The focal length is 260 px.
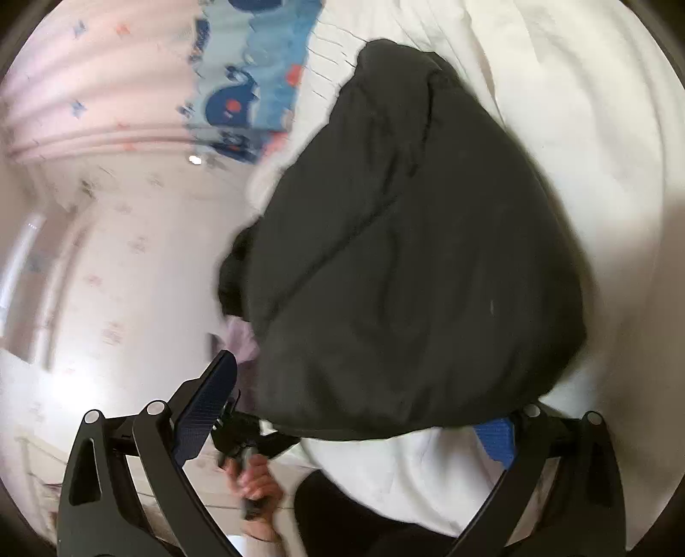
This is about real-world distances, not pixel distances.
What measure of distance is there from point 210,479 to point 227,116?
5.105ft

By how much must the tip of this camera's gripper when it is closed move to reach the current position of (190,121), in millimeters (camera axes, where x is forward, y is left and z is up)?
(654, 602, 660)

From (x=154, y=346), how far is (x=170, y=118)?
1.039 metres

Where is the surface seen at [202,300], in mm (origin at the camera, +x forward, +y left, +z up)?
(1197, 704, -112)

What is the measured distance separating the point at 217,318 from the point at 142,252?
1.959ft

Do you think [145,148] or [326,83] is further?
[145,148]

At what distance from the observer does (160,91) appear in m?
0.640

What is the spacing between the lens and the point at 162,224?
48.62 inches

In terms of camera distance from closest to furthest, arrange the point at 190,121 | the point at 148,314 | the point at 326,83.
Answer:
the point at 326,83, the point at 190,121, the point at 148,314

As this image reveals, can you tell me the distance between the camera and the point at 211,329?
3.804 ft

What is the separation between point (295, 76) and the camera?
710mm

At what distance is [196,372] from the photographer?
1046mm

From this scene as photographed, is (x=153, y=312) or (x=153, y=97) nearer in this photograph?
(x=153, y=97)

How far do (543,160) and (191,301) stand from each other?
139.0 cm

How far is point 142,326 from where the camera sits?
102.1 centimetres

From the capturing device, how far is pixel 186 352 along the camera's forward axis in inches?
41.86

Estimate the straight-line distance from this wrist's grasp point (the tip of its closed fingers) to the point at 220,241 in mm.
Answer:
1409

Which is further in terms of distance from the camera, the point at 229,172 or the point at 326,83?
the point at 229,172

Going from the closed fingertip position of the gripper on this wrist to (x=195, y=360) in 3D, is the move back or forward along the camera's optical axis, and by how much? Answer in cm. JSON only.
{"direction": "forward", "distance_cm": 93.7}

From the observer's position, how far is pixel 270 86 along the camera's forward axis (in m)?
0.733

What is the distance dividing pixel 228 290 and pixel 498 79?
90.0 cm

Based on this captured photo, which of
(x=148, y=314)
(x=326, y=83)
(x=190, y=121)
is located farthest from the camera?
(x=148, y=314)

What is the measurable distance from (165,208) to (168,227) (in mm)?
141

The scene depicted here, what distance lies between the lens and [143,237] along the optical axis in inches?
46.06

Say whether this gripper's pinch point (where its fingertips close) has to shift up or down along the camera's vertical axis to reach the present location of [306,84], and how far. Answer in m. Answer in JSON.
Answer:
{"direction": "up", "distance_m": 0.707}

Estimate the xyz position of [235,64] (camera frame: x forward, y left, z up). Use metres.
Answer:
(0.627, 0.368, 0.741)

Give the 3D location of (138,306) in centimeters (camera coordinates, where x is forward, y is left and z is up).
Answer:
(104.7, 103.6, -14.6)
